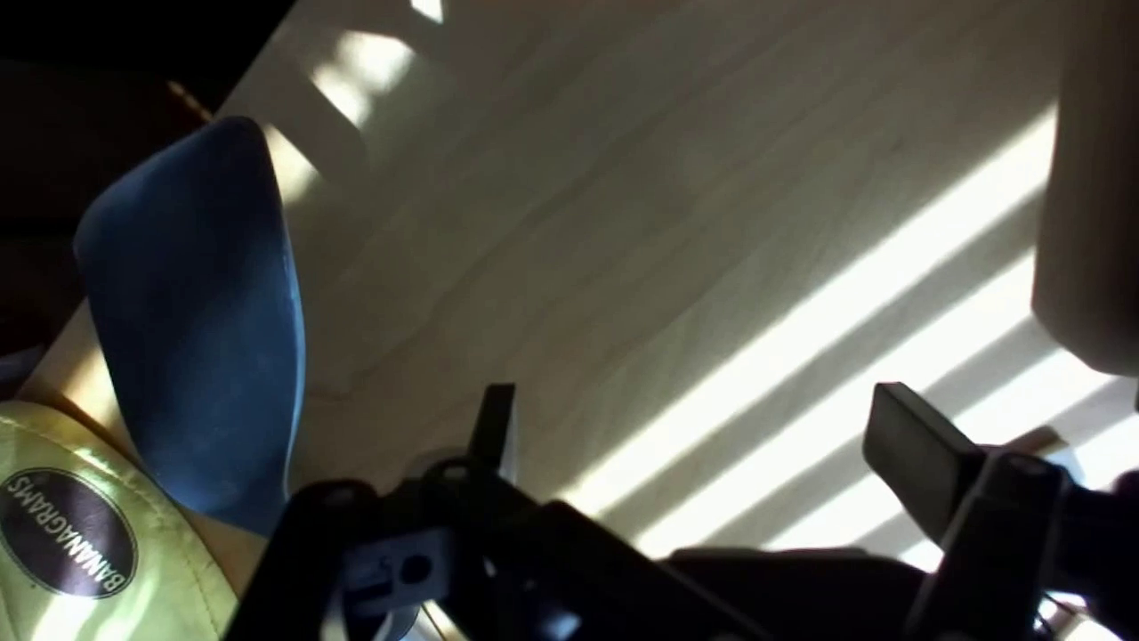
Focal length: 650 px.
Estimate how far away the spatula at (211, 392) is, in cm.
20.7
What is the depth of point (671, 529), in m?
0.229
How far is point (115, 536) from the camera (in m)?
0.229
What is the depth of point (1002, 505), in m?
0.097
